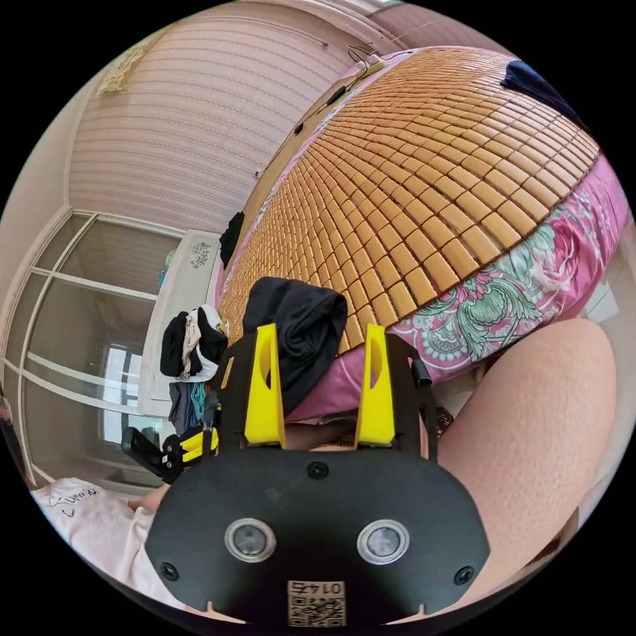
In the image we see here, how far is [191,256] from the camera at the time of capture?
1410 millimetres

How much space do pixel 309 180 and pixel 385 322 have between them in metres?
0.470

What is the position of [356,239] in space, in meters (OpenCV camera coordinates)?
(0.051, -0.117, 0.235)

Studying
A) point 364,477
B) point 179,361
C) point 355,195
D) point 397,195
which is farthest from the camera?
point 179,361

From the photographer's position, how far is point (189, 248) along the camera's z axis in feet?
4.683

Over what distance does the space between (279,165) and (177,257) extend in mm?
1204

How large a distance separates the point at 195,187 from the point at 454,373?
2.095m

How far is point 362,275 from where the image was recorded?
21.8 cm

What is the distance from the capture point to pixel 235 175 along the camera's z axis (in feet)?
4.087

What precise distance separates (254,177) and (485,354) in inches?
77.27

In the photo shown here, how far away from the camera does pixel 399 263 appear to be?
179 millimetres

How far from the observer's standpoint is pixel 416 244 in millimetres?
165

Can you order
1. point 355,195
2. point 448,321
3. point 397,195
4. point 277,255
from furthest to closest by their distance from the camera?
point 277,255 > point 355,195 > point 397,195 > point 448,321

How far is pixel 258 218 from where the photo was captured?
2.757 ft

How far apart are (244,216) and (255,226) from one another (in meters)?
0.685

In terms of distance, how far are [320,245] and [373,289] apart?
158 millimetres

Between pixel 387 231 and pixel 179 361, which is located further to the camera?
pixel 179 361

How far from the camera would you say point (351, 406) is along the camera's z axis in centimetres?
23.9

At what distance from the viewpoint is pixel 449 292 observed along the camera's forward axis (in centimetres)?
13.7

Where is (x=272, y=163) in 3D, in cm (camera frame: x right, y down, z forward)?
(-34.4, -119.0, 104.1)

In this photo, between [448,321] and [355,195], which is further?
[355,195]

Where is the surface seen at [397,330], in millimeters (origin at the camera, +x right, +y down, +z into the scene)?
(77, 4, 172)
